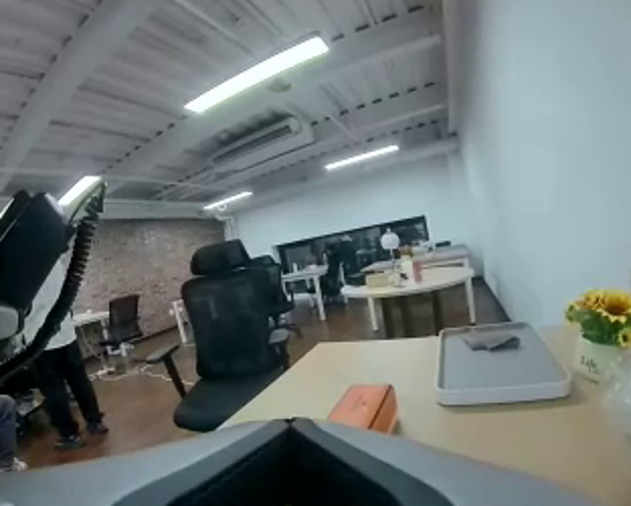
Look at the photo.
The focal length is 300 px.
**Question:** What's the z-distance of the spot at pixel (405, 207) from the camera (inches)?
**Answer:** 199.6 in from the camera.

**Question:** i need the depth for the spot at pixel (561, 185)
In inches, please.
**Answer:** Estimated at 42.4 in.

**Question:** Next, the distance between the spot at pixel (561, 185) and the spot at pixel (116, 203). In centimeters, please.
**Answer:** Best guess: 579.7 cm.

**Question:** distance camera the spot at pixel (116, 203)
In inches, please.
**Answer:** About 185.5 in.

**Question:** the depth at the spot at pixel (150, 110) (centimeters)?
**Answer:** Looks like 302.2 cm.

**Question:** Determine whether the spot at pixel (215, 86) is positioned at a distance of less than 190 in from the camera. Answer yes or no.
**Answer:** yes

